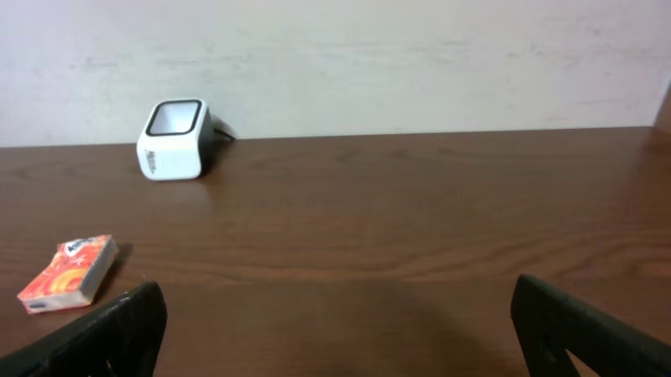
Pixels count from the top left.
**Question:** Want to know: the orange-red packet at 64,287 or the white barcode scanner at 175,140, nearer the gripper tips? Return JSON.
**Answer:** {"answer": "orange-red packet"}

